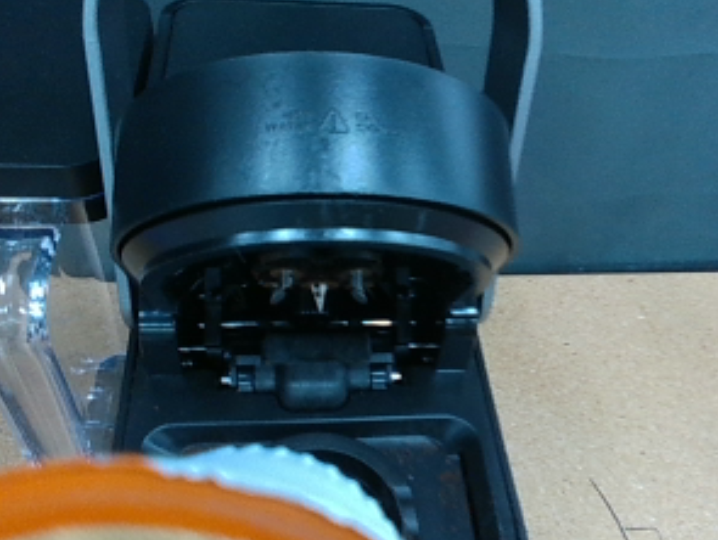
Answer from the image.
Seen from the camera, pixel 604,268 lies at a depth of 69 centimeters.
Along the camera's viewing axis, pixel 315,117 is 16 centimeters out.
Measured in 3D, the distance from pixel 604,268 to pixel 152,439 is 55 centimeters.
From the viewpoint of this photo, pixel 203,159 is 16 centimeters away.
